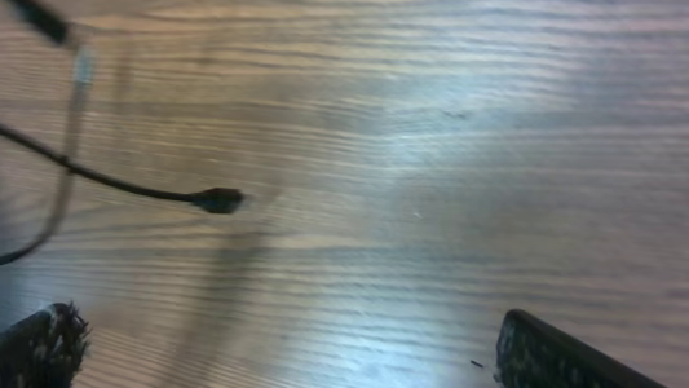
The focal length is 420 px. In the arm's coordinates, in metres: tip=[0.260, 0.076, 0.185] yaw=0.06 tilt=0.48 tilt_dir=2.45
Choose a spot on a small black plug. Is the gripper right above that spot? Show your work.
Small black plug: pixel (217, 201)
Spot straight below the gripper: (403, 199)
Error right in the image ≈ -0.143 m
Error up in the image ≈ -0.011 m
Image right, in the arm's axes = (cos(yaw), sin(yaw)) = (cos(0.06), sin(0.06)) = (0.998, 0.060)
Image up, in the arm's axes = (-sin(yaw), cos(yaw)) = (-0.060, 0.998)
Move = error right · image right + error up · image up = -0.143 · (0.998, 0.060) + (-0.011) · (-0.060, 0.998) = (-0.142, -0.020) m
Goal = tip + move = (0.260, 0.076) + (-0.142, -0.020) = (0.118, 0.056) m
Length of the move = √((-0.142)² + (-0.020)²) = 0.143 m
Lined up (within 0.02 m)? 0.143 ≥ 0.02, so no
